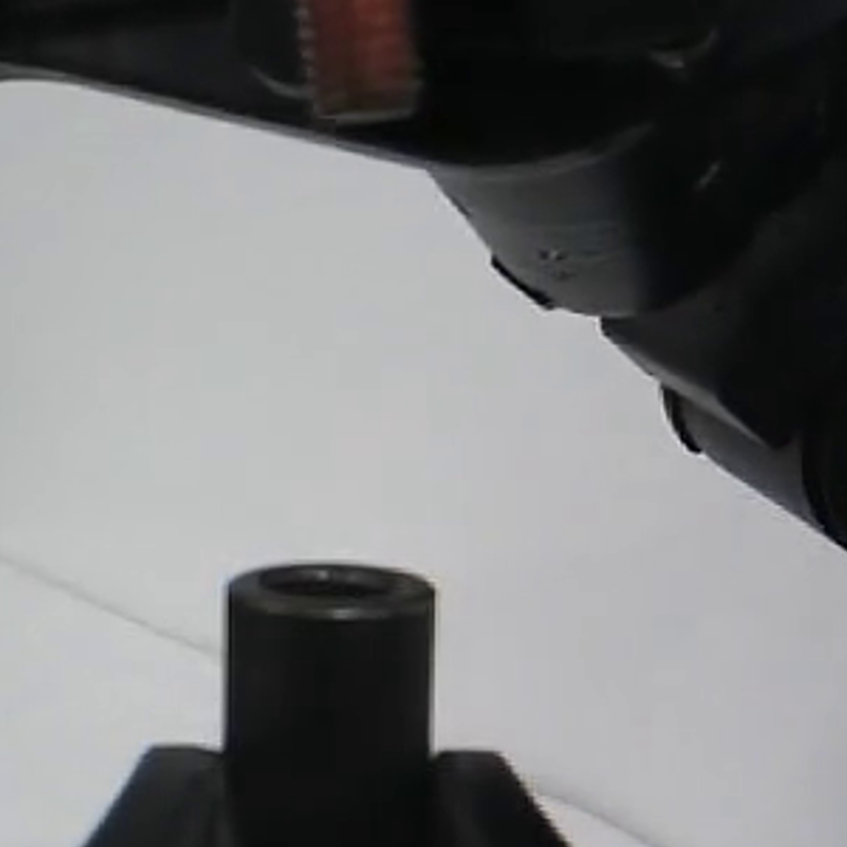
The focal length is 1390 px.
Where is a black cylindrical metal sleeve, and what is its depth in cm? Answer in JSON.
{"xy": [328, 684], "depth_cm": 10.5}
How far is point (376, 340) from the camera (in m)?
0.747
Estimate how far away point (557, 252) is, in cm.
22.5
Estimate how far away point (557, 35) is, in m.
0.149
